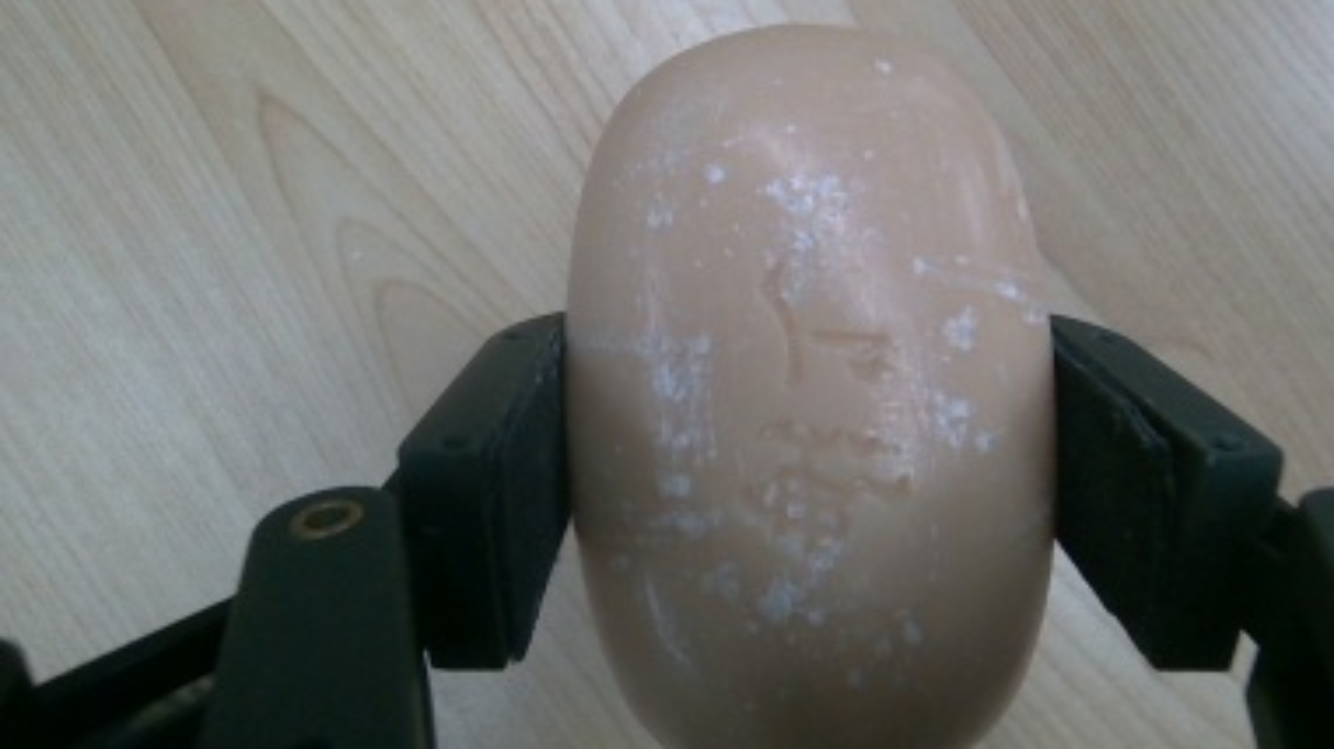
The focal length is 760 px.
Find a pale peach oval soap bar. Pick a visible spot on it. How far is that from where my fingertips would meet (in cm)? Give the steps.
Where the fingertips would meet: pixel (801, 372), depth ≈ 11.2 cm
Pale peach oval soap bar: pixel (810, 341), depth ≈ 6.9 cm
Forward = object depth - fingertip depth = 6.9 - 11.2 = -4.3 cm
Right of the fingertips ≈ -0.3 cm
Down from the fingertips ≈ -0.5 cm
Straight-line distance = √(forward² + right² + down²) = √((-4.3)² + (-0.3)² + (-0.5)²) = 4.3 cm
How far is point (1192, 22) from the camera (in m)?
0.163
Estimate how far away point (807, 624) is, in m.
0.069
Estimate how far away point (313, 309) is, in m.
0.152
